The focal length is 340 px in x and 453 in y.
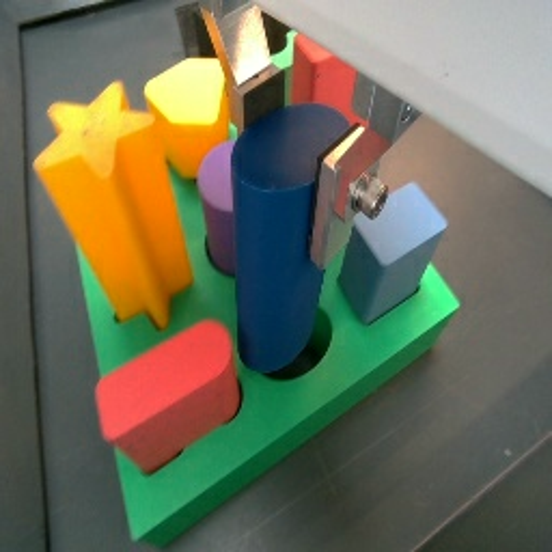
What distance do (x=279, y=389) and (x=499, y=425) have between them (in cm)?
17.0

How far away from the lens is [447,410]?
250 millimetres

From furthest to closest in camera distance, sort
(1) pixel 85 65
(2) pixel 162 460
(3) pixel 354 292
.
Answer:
(1) pixel 85 65
(3) pixel 354 292
(2) pixel 162 460

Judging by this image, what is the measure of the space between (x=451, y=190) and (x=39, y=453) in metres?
0.404

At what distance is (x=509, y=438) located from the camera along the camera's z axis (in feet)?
0.793

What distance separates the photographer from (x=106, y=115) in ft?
0.525

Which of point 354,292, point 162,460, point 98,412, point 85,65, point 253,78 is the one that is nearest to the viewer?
point 253,78

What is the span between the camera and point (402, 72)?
0.222 ft

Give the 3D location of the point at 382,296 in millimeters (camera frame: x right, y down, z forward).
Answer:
(70, 8, 208)

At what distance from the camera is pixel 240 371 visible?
21.1 cm

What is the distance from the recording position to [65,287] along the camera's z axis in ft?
0.974

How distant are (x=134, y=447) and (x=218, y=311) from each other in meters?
0.088

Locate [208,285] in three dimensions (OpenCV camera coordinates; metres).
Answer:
(-0.043, 0.004, 0.239)

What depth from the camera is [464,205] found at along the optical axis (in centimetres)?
34.2

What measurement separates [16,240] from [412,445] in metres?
0.355

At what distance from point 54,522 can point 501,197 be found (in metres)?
0.442

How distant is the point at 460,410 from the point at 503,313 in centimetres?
8.5

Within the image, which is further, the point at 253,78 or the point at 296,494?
the point at 296,494

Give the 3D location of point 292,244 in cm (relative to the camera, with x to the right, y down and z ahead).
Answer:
(0.9, -1.0, 13.8)

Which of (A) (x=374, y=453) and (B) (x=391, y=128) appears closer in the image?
(B) (x=391, y=128)

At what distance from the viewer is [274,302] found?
0.159 meters

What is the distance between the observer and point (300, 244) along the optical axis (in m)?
0.140

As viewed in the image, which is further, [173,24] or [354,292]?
[173,24]
